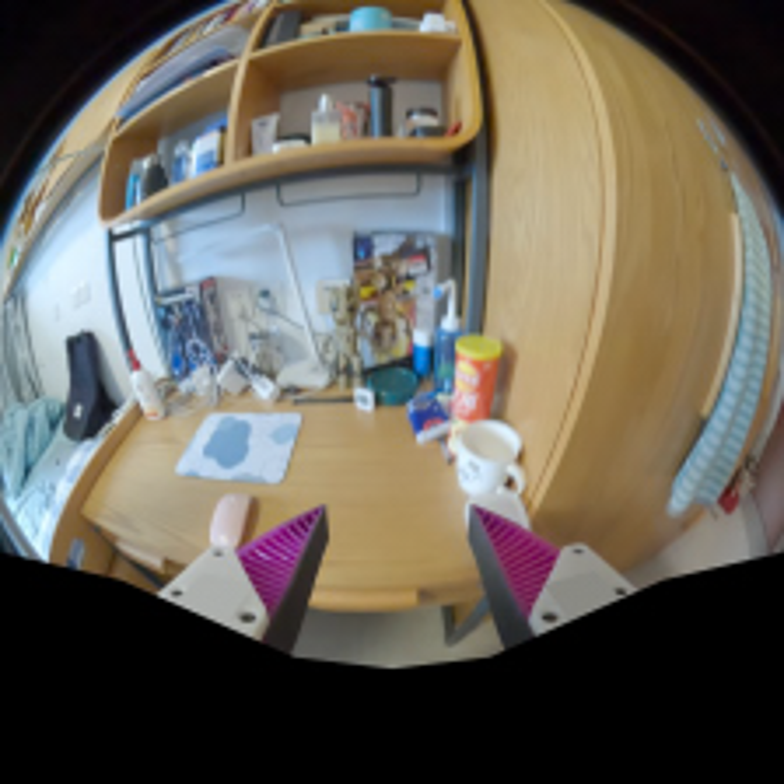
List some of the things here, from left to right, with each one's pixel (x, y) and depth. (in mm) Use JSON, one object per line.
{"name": "white spray bottle", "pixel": [145, 390], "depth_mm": 609}
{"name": "blue and white mouse pad", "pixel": [229, 446], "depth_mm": 587}
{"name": "pink computer mouse", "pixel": [232, 512], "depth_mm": 417}
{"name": "white desk lamp", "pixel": [313, 372], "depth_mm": 810}
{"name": "dark green round container", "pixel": [393, 386], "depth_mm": 747}
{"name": "small blue box", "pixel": [425, 411], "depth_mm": 648}
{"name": "red canister with yellow lid", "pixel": [477, 362], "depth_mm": 447}
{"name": "white mug", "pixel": [488, 449], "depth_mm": 483}

